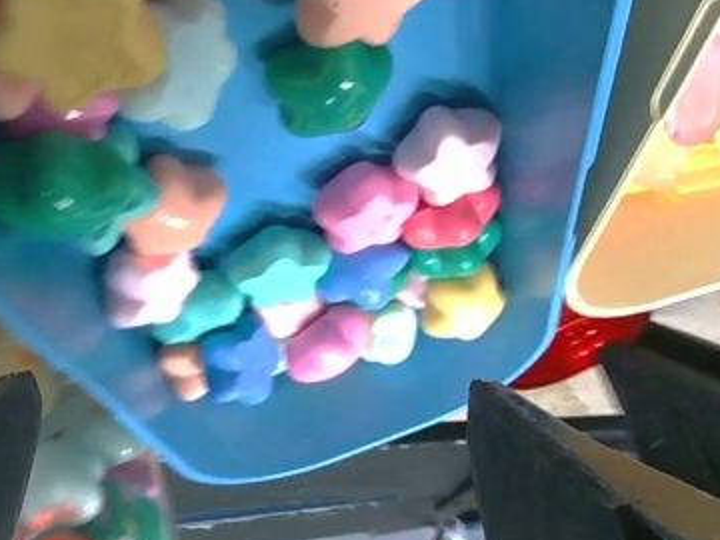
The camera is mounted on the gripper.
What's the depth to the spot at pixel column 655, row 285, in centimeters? 21.1
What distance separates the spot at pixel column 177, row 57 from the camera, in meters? 0.117
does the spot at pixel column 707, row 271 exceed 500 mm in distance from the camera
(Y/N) N
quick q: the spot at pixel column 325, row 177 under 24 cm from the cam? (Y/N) Y
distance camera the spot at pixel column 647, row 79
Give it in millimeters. 138
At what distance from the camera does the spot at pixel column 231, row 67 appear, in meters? 0.126
